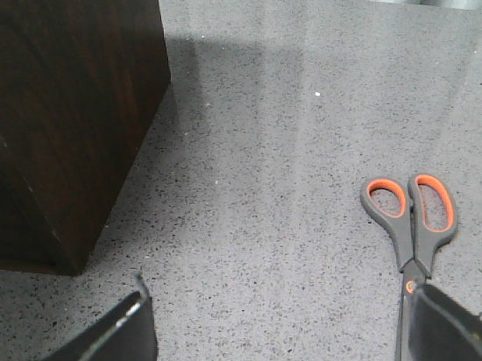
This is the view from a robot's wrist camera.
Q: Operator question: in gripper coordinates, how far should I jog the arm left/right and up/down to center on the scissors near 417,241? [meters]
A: 0.105 m right; 0.074 m down
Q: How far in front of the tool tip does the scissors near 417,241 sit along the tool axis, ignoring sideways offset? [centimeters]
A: 19.8 cm
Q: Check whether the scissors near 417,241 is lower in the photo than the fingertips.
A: no
